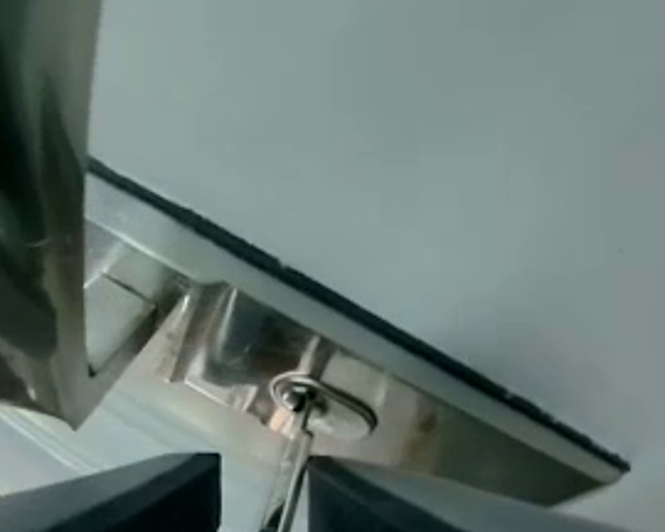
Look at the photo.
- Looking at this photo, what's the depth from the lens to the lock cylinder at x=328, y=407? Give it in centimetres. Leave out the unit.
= 12.7
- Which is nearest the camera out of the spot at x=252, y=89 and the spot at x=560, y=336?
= spot at x=252, y=89
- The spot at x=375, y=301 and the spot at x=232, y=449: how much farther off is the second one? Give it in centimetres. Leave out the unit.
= 6.8
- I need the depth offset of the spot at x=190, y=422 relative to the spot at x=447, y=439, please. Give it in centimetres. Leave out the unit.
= 3.4
